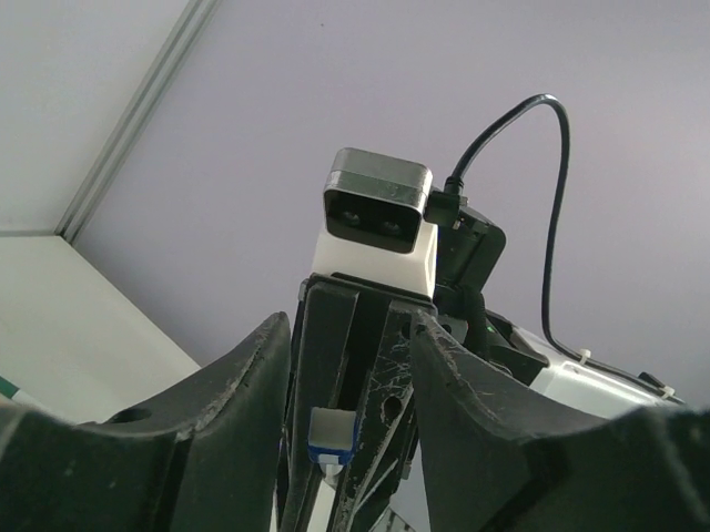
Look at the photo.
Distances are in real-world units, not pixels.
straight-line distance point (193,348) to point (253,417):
0.819 meters
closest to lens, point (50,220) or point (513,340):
point (513,340)
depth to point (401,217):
0.199 meters
